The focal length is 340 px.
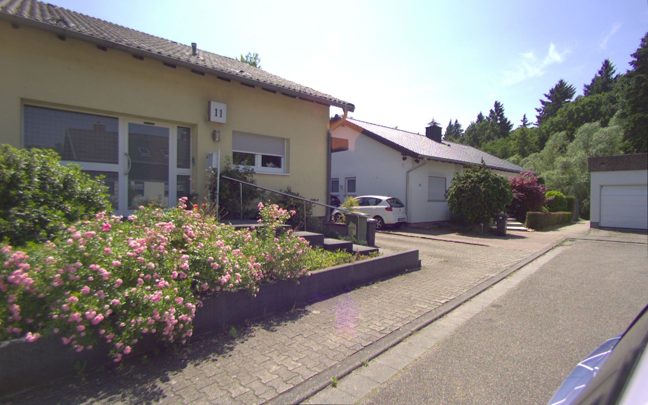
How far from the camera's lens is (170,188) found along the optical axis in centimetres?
749

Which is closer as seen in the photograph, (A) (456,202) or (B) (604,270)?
(B) (604,270)

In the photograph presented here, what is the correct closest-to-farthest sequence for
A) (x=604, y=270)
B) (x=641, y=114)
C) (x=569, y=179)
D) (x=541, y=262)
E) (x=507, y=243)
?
(x=604, y=270), (x=541, y=262), (x=507, y=243), (x=641, y=114), (x=569, y=179)

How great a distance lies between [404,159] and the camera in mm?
17211

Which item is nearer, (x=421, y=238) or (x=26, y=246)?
(x=26, y=246)

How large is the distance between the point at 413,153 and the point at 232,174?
36.5 feet

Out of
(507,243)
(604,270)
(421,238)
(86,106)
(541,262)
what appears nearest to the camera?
(86,106)

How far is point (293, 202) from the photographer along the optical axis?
834cm

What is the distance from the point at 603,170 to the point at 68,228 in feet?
72.0

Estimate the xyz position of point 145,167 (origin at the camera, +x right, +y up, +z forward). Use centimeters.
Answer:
(-373, 65, 718)

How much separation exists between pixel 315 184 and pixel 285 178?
1077 mm

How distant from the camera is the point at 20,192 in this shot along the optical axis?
135 inches

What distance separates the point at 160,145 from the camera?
7.44 meters

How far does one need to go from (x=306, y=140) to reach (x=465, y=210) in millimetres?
12221

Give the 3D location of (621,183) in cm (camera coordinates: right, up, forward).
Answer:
(1501, 74, 1666)

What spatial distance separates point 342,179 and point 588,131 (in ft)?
159

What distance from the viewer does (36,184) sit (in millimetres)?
3579

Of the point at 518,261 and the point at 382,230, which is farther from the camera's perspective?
the point at 382,230

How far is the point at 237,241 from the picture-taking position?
4804mm

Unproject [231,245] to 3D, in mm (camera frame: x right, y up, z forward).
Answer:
(-1260, -642, 4781)

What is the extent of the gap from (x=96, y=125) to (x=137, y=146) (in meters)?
0.81

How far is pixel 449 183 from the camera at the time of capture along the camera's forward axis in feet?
63.9

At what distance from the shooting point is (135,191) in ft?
23.2
